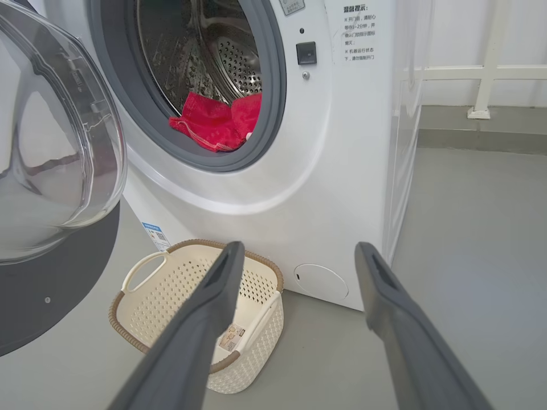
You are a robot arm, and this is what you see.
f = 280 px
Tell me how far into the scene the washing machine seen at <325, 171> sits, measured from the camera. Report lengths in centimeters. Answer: 35.1 cm
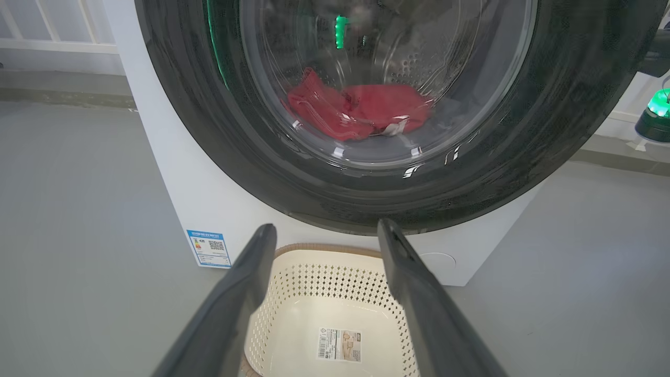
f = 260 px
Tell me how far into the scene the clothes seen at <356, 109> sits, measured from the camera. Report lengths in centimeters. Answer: 40.4 cm
